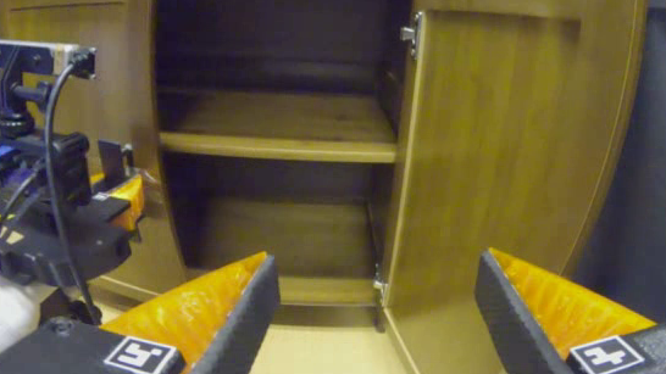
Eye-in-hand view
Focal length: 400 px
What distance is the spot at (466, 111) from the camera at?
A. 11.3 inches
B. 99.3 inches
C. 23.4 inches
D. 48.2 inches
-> A
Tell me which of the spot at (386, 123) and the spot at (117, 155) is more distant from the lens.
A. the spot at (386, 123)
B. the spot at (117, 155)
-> A
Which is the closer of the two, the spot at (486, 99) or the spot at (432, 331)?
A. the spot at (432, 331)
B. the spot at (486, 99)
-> B
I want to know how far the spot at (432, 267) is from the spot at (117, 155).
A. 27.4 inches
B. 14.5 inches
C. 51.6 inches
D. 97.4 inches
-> B
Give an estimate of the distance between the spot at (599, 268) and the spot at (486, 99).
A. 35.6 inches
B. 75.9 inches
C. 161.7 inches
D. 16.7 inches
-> A
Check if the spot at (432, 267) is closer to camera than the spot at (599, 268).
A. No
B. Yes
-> B
